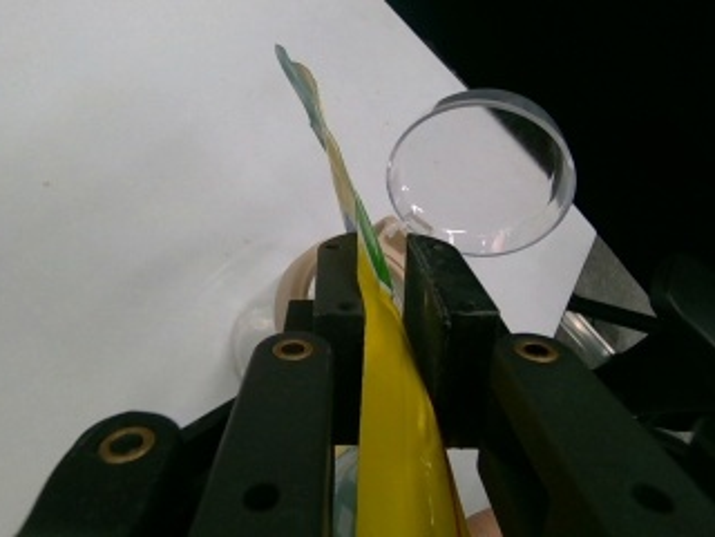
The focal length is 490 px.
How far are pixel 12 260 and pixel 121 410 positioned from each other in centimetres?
9.6

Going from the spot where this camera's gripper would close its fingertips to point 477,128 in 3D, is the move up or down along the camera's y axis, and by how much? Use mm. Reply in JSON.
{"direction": "up", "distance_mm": 60}

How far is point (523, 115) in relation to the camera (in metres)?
0.191

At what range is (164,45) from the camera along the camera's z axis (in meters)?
0.328

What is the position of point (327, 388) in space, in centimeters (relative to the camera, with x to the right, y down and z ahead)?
(-0.4, 1.7, 6.7)

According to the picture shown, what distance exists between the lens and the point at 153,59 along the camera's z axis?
320mm

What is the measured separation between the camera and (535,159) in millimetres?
206

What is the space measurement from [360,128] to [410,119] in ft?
0.188

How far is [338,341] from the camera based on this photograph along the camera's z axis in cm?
8.4

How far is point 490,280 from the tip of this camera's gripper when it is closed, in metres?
0.318

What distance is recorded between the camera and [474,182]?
0.223 m

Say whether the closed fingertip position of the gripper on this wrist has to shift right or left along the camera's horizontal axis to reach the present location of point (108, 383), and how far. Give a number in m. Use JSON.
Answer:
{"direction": "left", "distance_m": 0.134}

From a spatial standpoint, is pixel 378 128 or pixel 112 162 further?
pixel 378 128

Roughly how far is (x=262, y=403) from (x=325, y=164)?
31.7cm

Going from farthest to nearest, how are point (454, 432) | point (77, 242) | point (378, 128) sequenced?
point (378, 128) > point (77, 242) > point (454, 432)

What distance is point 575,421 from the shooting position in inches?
2.42

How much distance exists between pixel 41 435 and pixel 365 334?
21.1 cm

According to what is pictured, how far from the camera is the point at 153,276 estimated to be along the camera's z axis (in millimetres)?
274

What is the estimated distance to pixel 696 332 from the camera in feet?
1.367

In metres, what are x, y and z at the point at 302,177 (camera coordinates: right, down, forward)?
(-0.040, -0.066, 0.351)

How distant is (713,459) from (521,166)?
0.542ft

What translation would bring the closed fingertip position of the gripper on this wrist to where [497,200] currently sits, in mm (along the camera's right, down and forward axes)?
(59, -33, 112)

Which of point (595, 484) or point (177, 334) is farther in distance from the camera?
point (177, 334)

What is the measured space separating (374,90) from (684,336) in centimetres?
33.7

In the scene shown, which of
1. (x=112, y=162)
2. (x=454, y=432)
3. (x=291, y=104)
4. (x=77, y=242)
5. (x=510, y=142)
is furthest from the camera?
(x=291, y=104)

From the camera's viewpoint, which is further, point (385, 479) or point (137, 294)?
point (137, 294)

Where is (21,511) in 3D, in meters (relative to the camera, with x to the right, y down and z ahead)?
(-0.152, 0.110, 0.211)
